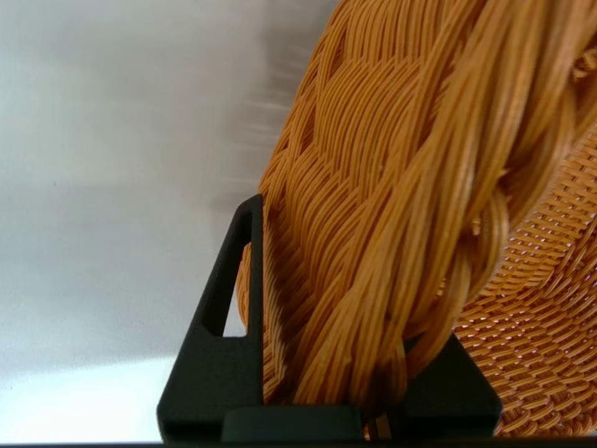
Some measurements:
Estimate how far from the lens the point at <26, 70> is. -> About 11.2 cm.
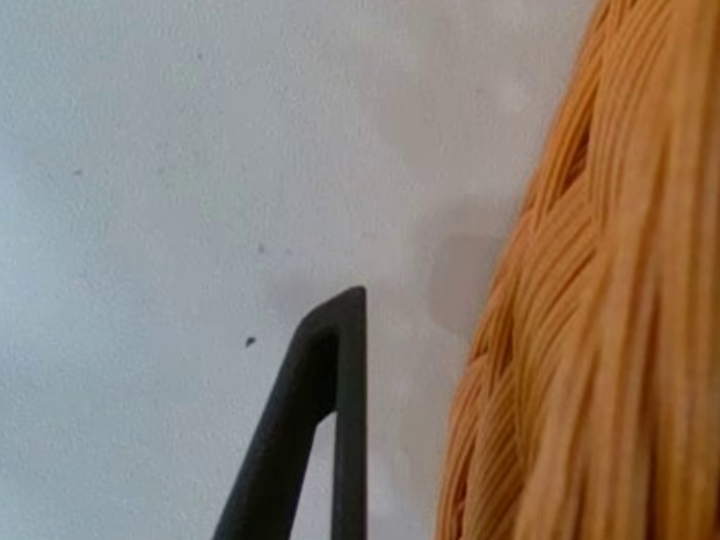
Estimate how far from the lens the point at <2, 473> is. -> About 14.9 cm.
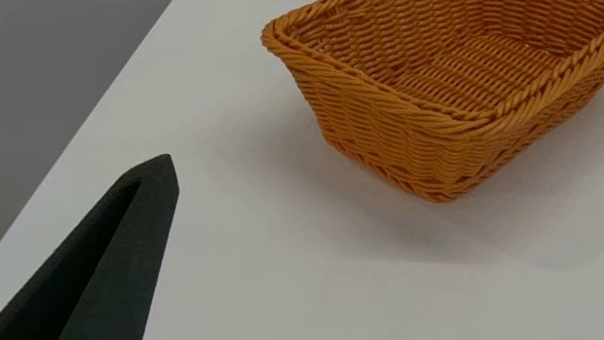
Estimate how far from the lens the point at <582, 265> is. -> About 37.2 cm.
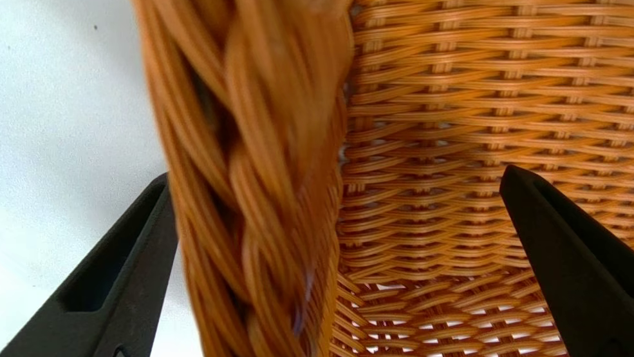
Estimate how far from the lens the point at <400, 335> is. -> About 16.0 cm.
